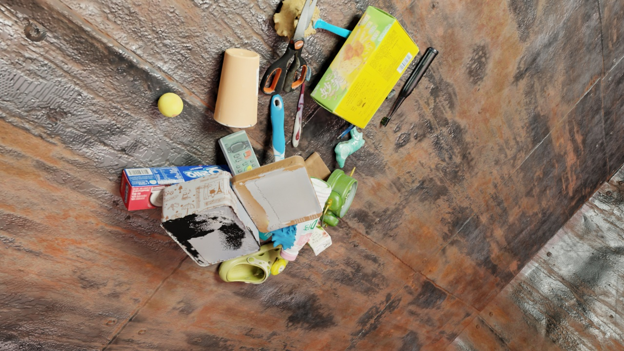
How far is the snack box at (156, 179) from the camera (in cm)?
84.4
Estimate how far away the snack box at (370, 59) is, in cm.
91.5
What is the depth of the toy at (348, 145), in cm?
106.7
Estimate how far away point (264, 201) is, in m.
0.774
